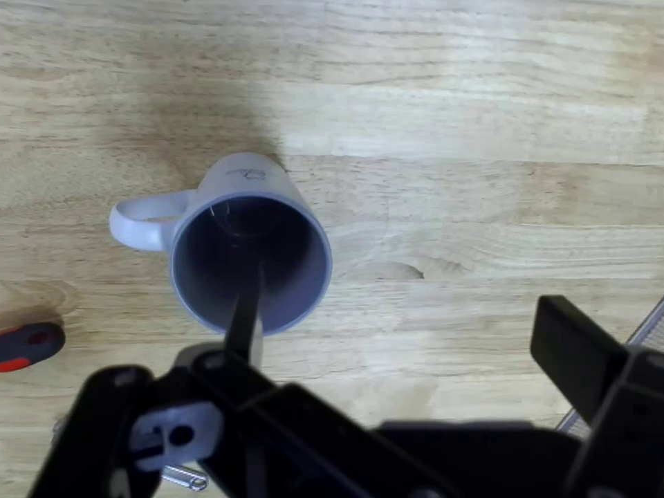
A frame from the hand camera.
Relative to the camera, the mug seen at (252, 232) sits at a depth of 37.8 cm.
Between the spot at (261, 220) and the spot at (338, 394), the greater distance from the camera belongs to the spot at (338, 394).
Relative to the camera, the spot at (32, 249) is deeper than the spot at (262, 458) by 26.8 cm.
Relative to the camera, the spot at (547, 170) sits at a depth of 41.2 cm.
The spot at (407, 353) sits 46.1 cm from the camera.
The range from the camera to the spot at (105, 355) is 41.0 cm.
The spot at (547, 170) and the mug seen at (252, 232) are 23.8 cm apart.
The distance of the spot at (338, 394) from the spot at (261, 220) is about 18.9 cm.
